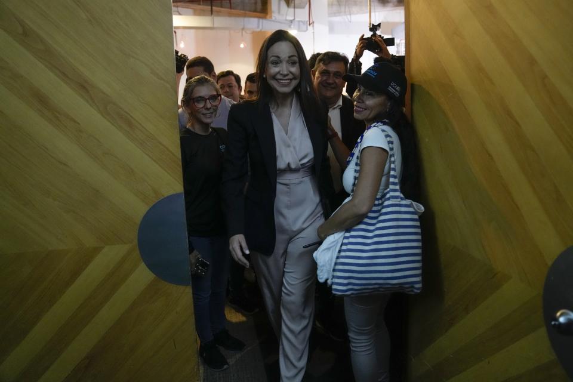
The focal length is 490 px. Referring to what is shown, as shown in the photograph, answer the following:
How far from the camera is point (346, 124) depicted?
275 centimetres

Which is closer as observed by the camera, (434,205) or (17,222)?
(17,222)

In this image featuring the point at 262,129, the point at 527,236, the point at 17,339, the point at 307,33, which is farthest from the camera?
the point at 307,33

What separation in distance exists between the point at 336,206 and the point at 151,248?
968 mm

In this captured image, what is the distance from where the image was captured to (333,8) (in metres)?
8.30

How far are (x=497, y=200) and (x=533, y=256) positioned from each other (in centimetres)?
22

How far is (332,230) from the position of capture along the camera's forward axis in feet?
6.33

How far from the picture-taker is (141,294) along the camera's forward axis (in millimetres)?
1822

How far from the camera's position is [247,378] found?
8.52ft

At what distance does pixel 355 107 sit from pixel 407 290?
2.48ft

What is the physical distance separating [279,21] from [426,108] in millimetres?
6166

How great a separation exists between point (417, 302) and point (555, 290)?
3.04 ft

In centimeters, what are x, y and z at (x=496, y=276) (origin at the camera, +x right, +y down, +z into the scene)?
(70, 28, 165)

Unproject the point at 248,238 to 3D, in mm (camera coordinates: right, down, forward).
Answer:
(-168, 210, 2182)

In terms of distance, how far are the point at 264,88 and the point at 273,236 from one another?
25.6 inches

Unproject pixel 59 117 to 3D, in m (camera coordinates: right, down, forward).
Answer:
(-0.76, -0.24, 1.64)

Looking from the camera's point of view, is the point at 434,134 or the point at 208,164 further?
the point at 208,164

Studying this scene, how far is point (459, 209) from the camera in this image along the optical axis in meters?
1.83

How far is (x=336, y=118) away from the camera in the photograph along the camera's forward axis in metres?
2.76

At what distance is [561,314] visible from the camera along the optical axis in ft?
3.59

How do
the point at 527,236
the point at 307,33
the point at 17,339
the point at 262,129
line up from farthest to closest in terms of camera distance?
1. the point at 307,33
2. the point at 262,129
3. the point at 17,339
4. the point at 527,236

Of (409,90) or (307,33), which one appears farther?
(307,33)

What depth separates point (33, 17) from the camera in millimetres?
1580
